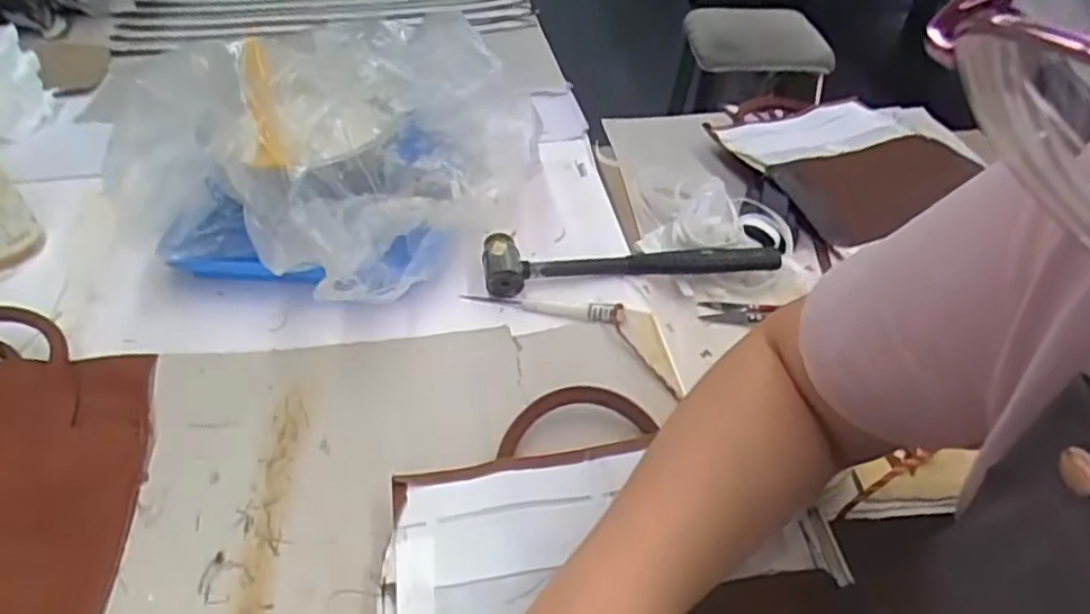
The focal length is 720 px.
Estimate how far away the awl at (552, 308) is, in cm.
55.1
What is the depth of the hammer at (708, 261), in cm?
58.8
